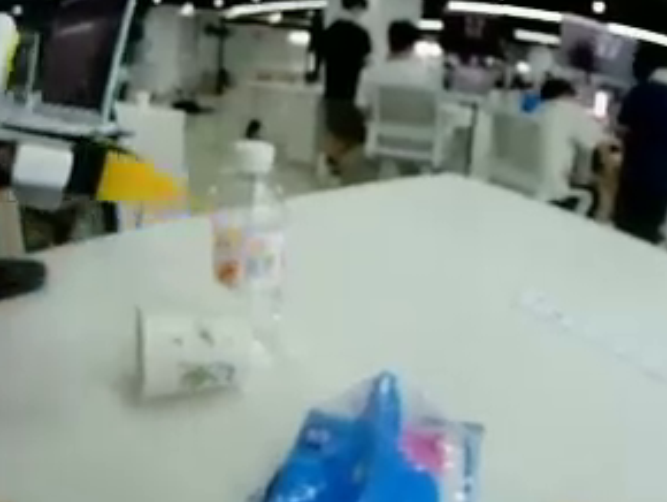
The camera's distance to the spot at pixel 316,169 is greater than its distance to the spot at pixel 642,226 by 1.71m.
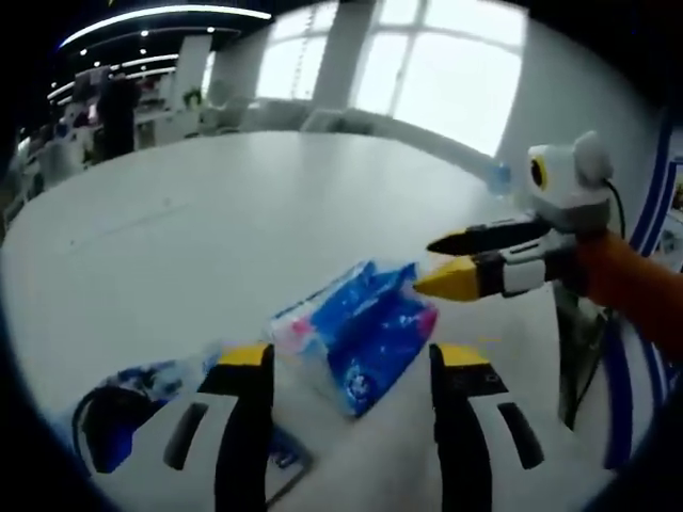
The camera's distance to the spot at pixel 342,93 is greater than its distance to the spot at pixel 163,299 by 2.11m.
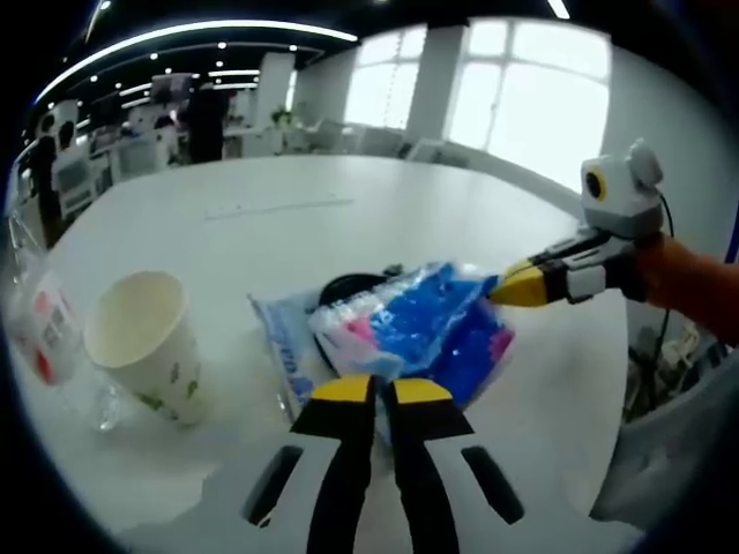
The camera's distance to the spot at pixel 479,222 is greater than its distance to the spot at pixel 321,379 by 0.39m.
